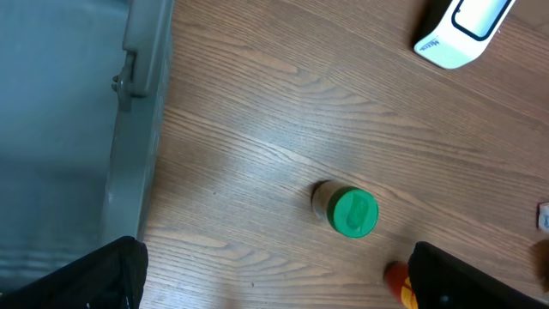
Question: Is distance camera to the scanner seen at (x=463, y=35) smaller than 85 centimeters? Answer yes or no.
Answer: yes

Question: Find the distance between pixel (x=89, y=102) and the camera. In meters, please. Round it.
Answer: Roughly 0.36 meters from the viewpoint.

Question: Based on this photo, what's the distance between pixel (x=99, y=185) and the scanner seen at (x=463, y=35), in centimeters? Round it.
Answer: ~56 centimeters

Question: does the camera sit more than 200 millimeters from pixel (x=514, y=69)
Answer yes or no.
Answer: yes

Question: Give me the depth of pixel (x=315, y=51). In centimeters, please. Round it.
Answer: It's 43 centimeters away.

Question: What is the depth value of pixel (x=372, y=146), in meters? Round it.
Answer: The camera is 0.46 meters from pixel (x=372, y=146).

